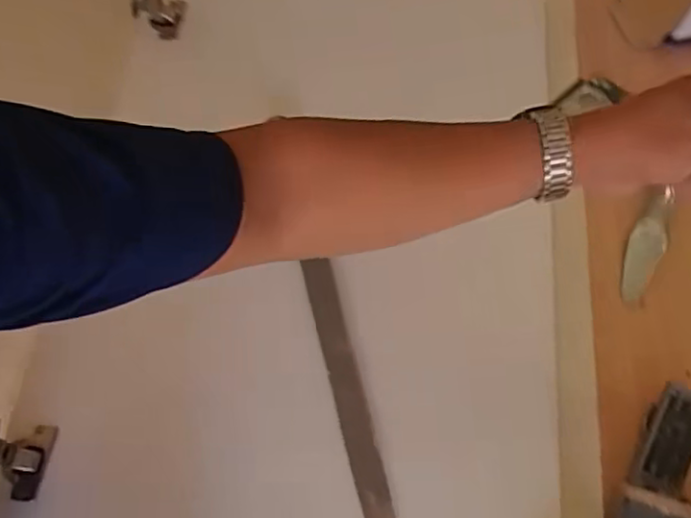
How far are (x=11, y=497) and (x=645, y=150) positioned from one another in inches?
21.86

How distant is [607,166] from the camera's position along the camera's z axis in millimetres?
447

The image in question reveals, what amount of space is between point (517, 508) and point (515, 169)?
28.8 centimetres

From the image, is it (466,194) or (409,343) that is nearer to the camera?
(466,194)

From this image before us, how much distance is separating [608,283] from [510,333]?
0.21m

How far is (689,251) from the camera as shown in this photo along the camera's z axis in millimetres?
672

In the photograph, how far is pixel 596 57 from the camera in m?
0.83

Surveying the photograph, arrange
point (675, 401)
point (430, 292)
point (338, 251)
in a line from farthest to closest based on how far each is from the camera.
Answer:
point (675, 401) → point (430, 292) → point (338, 251)

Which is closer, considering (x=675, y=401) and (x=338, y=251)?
(x=338, y=251)

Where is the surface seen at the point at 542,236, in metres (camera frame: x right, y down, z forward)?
(0.151, -0.017, 0.509)

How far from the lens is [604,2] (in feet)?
2.58

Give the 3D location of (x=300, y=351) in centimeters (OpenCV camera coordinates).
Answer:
(-3.9, 7.9, 56.9)

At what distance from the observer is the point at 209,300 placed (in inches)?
21.75

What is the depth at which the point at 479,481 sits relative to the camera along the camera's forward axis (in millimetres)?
556

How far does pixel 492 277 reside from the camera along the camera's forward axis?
527mm

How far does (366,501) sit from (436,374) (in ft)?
0.40

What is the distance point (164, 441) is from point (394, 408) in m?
0.20

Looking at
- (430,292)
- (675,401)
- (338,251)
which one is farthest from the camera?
(675,401)

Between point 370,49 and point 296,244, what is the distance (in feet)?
1.78

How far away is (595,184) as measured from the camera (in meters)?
0.46

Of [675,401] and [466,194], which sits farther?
[675,401]

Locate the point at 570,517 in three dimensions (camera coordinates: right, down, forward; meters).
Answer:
(0.190, 0.218, 0.569)

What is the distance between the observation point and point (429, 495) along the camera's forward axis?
0.56 meters
